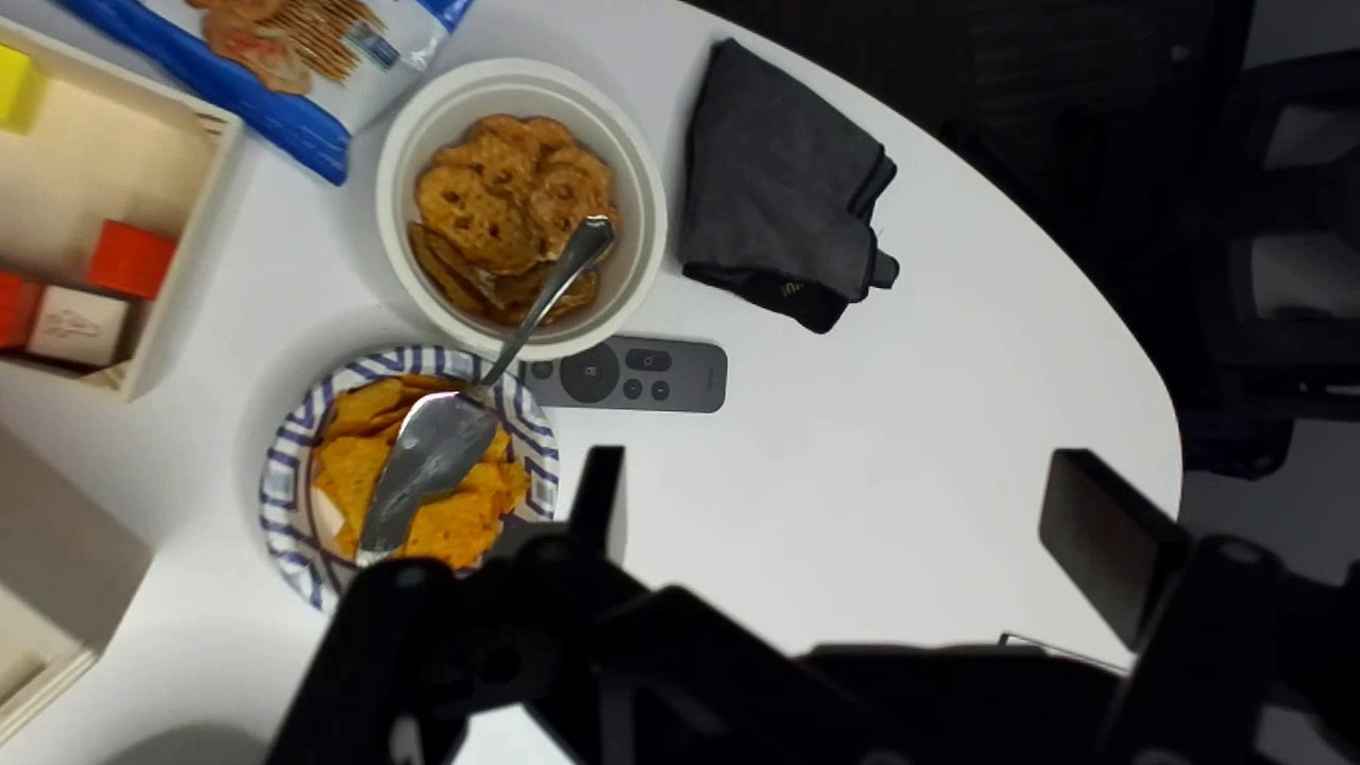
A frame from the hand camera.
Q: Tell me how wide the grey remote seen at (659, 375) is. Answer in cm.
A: ~4.7 cm
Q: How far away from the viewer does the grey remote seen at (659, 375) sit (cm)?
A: ~50.2 cm
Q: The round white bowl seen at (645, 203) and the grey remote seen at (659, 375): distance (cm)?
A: ~11.4 cm
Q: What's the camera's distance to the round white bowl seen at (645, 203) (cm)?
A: ~44.2 cm
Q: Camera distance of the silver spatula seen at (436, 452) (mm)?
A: ~423 mm
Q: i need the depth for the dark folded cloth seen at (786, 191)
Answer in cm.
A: ~51.0 cm
